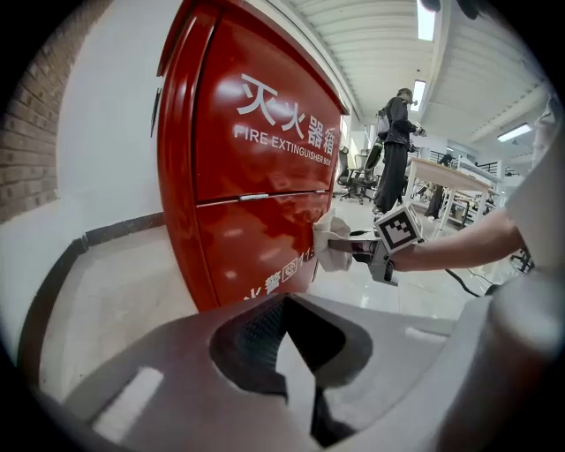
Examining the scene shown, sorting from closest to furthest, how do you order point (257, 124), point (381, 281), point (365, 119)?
point (257, 124) < point (381, 281) < point (365, 119)

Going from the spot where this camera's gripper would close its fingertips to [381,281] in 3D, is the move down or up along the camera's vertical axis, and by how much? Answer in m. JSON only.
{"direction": "down", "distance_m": 0.063}

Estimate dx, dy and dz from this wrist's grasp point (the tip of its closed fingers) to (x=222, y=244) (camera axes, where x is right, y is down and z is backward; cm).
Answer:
(-7.3, -3.6, -2.1)

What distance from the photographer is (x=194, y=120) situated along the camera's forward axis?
0.086 meters

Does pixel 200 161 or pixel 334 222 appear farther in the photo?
pixel 334 222

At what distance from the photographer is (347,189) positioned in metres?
2.879

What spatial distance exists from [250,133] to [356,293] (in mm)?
521

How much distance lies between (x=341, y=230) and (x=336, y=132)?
0.226 meters

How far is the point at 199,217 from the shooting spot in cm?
10.3

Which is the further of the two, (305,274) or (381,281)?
(305,274)

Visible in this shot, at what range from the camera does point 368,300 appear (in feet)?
1.228

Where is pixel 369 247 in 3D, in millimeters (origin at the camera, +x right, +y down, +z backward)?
(174, 41, -243)

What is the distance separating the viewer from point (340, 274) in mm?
491

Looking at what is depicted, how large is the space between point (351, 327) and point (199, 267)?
0.132 m

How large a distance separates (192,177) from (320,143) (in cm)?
21.3

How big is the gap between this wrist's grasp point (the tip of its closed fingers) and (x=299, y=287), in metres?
0.249

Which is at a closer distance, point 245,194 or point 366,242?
point 245,194

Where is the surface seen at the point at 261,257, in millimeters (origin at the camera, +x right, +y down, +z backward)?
(-30, 40, -177)

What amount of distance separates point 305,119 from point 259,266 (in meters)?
0.219

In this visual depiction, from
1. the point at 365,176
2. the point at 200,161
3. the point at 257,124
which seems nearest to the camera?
the point at 200,161

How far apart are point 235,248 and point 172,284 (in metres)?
0.420

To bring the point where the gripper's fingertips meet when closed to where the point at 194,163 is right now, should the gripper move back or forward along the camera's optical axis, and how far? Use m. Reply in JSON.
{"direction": "back", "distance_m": 0.027}

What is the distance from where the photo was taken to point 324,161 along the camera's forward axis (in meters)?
0.239

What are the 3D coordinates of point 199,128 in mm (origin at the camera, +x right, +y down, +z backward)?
(-63, -74, -76)

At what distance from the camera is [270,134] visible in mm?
126

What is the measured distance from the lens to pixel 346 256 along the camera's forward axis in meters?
0.297

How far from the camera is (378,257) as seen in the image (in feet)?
0.724
